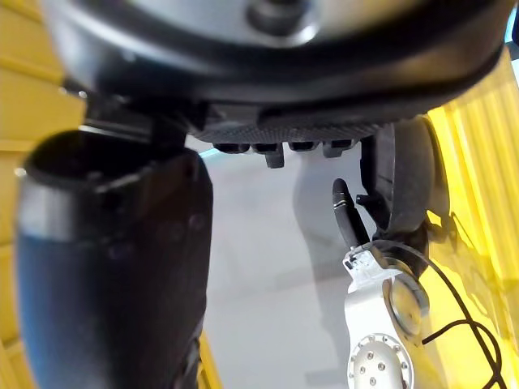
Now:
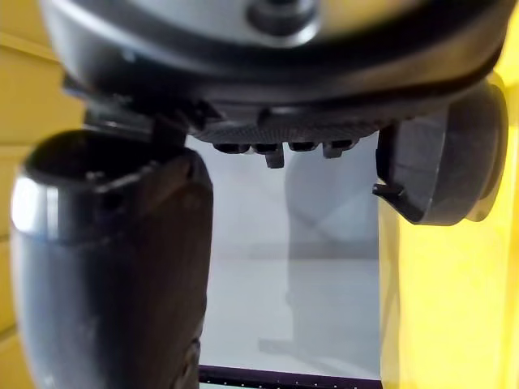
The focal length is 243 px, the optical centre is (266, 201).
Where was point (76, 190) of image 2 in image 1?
on the gripper
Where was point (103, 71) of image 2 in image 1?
on the gripper
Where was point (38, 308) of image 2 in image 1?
moved
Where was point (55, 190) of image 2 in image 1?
on the gripper
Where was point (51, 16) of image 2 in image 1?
on the gripper
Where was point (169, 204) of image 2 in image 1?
on the gripper
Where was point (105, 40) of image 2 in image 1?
on the gripper
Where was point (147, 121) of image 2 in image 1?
on the gripper
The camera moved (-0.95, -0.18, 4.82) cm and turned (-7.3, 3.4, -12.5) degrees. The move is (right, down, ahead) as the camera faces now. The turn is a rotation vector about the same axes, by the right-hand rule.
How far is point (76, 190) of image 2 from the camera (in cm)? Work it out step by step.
Match in image 1: it moves with the camera, so can't triangulate
Depth ~ 4.3 cm
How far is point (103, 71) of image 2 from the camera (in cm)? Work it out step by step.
Match in image 1: it moves with the camera, so can't triangulate
Depth ~ 5.0 cm
